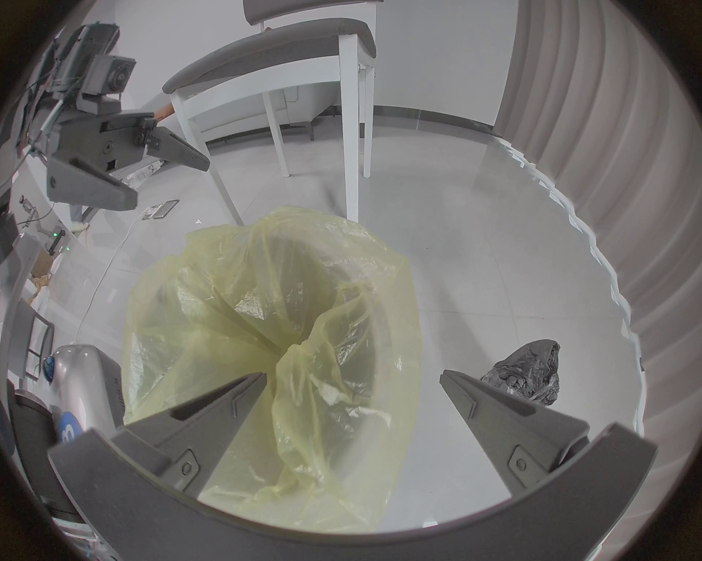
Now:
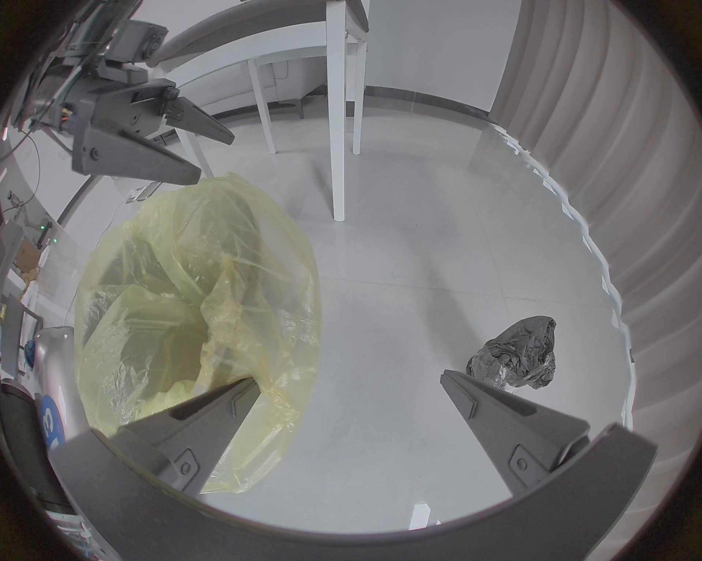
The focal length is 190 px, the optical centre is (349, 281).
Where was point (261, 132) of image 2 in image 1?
[274, 154]
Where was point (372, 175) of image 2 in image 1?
[382, 198]
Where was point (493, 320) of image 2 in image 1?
[502, 340]
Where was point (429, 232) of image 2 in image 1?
[439, 255]
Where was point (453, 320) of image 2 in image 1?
[464, 341]
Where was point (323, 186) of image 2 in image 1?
[336, 210]
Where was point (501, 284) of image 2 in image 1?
[510, 304]
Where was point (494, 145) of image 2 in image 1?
[499, 160]
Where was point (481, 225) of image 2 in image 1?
[490, 244]
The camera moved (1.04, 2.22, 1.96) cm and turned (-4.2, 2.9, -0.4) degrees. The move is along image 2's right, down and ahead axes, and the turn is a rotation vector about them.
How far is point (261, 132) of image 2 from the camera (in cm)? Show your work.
Match in image 1: (274, 154)
Lens distortion: too large to triangulate
Depth ~ 79.5 cm
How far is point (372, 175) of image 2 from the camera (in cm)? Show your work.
Match in image 1: (382, 198)
Lens distortion: too large to triangulate
Depth ~ 55.7 cm
